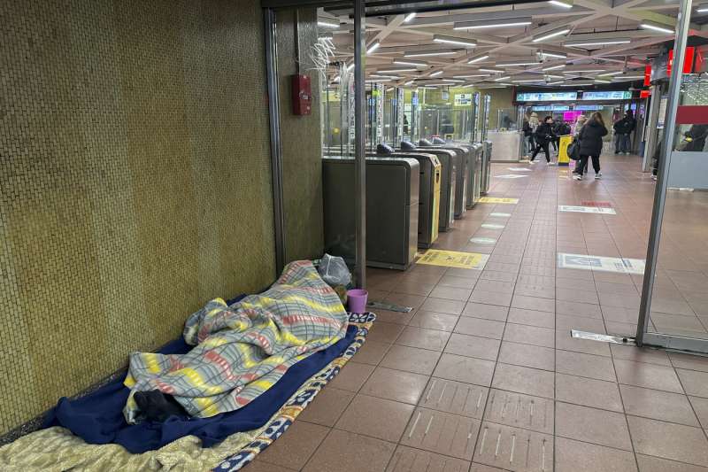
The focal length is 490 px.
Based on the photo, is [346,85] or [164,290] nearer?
[164,290]

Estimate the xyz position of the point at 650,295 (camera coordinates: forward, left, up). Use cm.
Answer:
(281, -170, -34)

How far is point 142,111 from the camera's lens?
2.47m

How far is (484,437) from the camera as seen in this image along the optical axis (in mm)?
2055

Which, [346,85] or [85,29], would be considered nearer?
[85,29]

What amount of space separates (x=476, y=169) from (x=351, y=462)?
627 cm

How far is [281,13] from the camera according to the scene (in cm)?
360

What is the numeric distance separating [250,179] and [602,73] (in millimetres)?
17744

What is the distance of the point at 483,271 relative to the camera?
434 centimetres

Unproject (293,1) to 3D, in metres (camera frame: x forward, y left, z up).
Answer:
(3.24, 0.40, 1.55)

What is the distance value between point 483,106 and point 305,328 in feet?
26.2

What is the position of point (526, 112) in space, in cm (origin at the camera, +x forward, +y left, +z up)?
(1870, -658, 470)

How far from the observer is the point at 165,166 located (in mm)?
2625

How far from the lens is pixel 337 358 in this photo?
108 inches

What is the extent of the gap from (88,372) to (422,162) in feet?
11.2

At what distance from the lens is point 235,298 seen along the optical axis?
10.8 feet

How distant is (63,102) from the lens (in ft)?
6.79

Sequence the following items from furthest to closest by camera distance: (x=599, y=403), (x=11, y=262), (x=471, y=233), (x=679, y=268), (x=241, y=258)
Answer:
1. (x=471, y=233)
2. (x=679, y=268)
3. (x=241, y=258)
4. (x=599, y=403)
5. (x=11, y=262)

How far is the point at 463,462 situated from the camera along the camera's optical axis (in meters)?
1.90

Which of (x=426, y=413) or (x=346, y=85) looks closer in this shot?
(x=426, y=413)

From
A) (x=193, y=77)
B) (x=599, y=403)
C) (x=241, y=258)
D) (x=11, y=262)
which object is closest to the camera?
(x=11, y=262)

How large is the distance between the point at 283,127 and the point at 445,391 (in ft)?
7.44

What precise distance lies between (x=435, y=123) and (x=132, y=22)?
774cm
